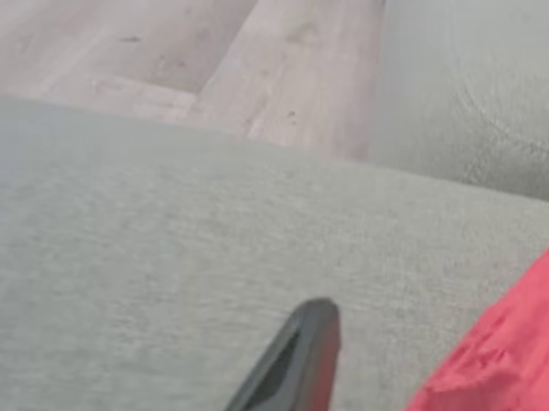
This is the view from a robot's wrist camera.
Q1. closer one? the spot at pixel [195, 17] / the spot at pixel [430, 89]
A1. the spot at pixel [430, 89]

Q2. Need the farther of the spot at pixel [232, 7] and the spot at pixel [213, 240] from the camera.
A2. the spot at pixel [232, 7]

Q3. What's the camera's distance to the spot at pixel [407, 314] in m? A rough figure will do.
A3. 0.21 m

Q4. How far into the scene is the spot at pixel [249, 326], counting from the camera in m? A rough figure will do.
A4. 0.20 m

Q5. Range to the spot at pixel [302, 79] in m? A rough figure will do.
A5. 1.25 m

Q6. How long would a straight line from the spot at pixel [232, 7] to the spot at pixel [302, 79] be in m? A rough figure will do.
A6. 0.31 m

